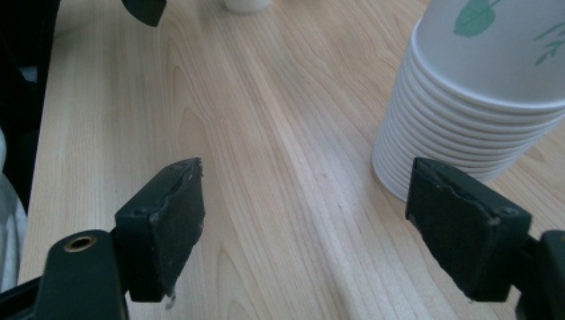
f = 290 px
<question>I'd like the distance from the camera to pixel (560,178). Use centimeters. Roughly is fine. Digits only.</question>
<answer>19</answer>
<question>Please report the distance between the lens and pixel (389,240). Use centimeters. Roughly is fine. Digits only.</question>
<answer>18</answer>
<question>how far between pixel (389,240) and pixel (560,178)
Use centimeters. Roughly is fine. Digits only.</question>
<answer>12</answer>
